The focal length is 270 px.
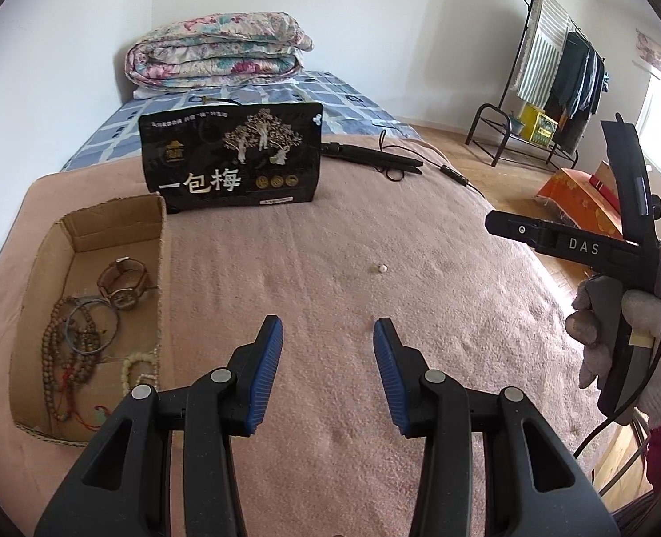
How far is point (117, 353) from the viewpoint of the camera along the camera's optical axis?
19.2 cm

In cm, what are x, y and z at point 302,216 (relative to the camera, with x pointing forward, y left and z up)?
(36.3, 3.8, 6.9)

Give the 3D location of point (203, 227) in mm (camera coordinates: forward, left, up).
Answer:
(322, 162, 52)

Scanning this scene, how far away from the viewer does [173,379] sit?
18.9 centimetres

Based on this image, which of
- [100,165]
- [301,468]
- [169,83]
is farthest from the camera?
[169,83]

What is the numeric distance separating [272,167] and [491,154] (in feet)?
6.130

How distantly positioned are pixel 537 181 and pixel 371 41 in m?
1.612

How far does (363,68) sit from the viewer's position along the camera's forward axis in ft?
4.400

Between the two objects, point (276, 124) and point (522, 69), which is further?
point (522, 69)

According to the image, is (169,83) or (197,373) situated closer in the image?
(197,373)

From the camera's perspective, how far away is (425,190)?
46.8 centimetres

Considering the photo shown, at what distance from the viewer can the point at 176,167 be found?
28.8 centimetres

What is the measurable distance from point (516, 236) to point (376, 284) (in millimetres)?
170

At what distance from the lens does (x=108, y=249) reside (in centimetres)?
26.4

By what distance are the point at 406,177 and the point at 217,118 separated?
35.8 cm

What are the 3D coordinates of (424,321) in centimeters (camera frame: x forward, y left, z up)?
(28.2, -10.2, -5.8)

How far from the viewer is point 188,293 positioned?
0.845 feet

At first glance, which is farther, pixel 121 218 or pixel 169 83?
pixel 169 83

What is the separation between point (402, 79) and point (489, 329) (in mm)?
1777

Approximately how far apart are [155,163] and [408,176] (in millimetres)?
434

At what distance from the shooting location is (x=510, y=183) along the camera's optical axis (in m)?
1.425

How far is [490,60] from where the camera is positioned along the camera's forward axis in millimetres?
1367

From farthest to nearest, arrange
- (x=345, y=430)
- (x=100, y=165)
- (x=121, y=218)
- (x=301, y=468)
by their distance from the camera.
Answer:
(x=100, y=165)
(x=121, y=218)
(x=345, y=430)
(x=301, y=468)
